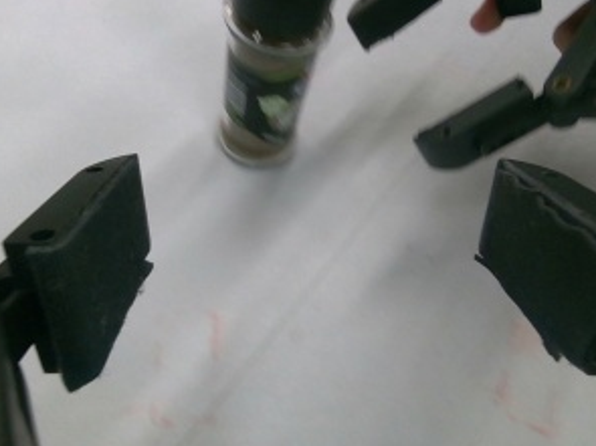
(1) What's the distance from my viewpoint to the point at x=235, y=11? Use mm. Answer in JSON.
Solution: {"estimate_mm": 155}
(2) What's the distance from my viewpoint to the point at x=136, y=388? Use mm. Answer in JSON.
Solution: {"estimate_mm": 165}
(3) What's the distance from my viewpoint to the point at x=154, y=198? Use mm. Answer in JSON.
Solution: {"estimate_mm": 205}
